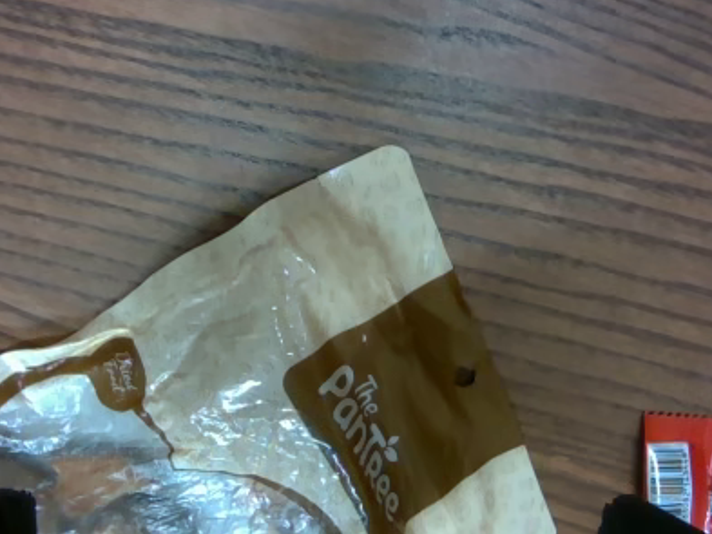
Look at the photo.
- Along the gripper's pointing direction, how far is the fingertip plane from the white barcode label @ (671, 464)?
- 9 cm
- How should I move, left or right, to get my gripper in line with the white barcode label @ (671, 464)?
- right
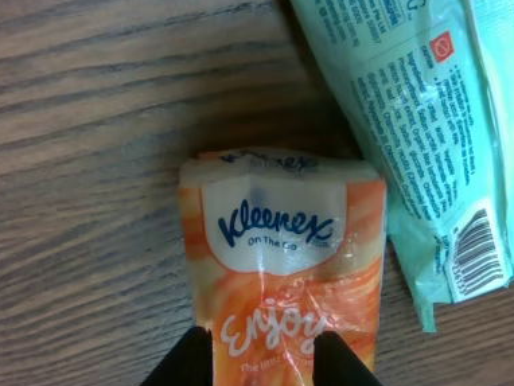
- Along the gripper's pointing direction, how far is the fingertip plane from the white barcode label?
- 3 cm
- How should I move, left or right, to get my gripper in line with the packet @ (494, 51)?
- right
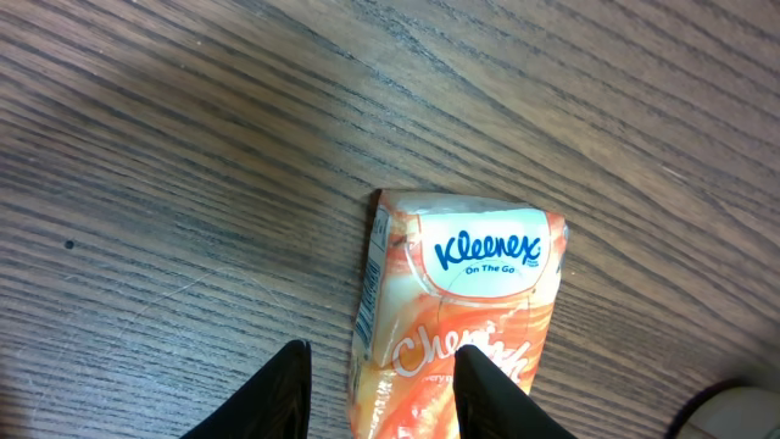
- Along the gripper's pointing direction, how far is the fingertip plane from the barcode @ (363, 327)?
- 2 cm
- How should I move, left or right, to get my gripper in line with the packet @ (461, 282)?
- right
